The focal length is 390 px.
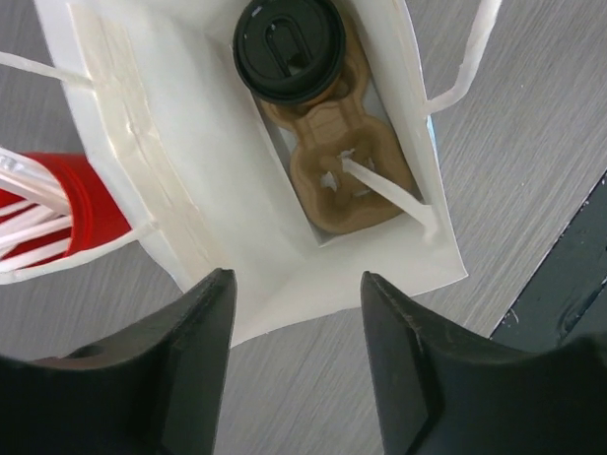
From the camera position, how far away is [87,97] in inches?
7.18

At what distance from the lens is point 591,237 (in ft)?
1.229

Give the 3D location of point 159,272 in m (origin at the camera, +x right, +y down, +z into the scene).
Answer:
(-0.182, 0.057, 0.489)

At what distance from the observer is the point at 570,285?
0.386 m

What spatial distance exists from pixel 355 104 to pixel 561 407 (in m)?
0.346

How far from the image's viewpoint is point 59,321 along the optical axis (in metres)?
0.539

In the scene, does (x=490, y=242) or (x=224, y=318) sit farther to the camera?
(x=490, y=242)

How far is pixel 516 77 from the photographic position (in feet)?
1.193

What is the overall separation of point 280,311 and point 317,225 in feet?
0.669

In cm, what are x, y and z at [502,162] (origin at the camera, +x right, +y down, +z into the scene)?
(19.7, -6.4, 38.0)

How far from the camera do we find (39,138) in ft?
1.611

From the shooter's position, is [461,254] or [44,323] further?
[44,323]

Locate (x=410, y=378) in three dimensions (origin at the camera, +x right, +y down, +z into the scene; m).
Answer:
(0.023, 0.032, 0.082)

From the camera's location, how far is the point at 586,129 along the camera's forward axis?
14.13 inches

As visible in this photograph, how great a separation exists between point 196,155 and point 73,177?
0.491ft

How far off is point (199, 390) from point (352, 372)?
393 millimetres

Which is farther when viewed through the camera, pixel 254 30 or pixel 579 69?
pixel 579 69

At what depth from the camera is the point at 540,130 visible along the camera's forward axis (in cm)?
36.7

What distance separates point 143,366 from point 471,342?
0.202 ft

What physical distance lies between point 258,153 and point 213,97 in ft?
0.207

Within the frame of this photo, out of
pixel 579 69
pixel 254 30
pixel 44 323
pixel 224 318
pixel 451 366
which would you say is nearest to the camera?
pixel 451 366

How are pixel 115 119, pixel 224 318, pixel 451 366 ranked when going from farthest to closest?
1. pixel 115 119
2. pixel 224 318
3. pixel 451 366

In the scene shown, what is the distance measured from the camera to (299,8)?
28.1cm
